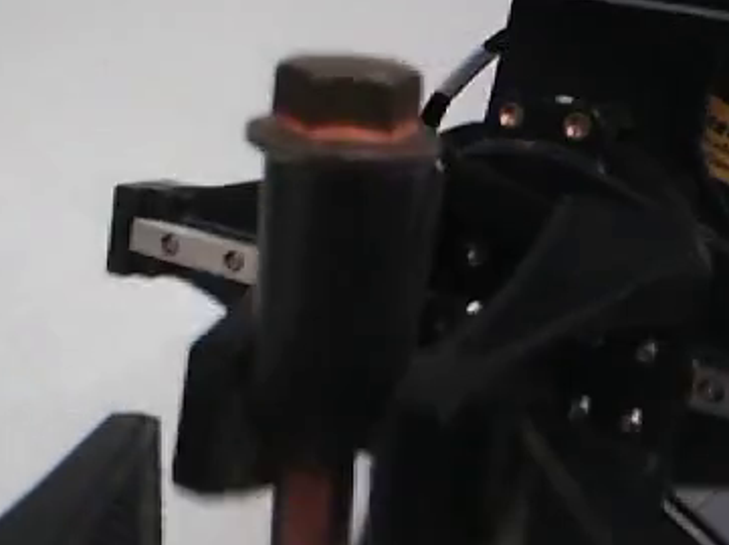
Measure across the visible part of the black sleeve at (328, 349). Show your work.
True span ≈ 1.8 cm
Endpoints: (254, 350), (412, 348)
Apparent span = √((412 - 254)² + (350 - 348)²) = 158 px
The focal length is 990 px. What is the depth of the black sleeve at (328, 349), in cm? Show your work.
Distance = focal length × true span / apparent span = 990 × 1.8 / 158 = 11.3 cm
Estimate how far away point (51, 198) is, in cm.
74.6
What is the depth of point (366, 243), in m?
0.106
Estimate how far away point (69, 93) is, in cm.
81.5
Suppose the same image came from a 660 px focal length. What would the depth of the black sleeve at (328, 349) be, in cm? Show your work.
Distance = focal length × true span / apparent span = 660 × 1.8 / 158 = 7.5 cm
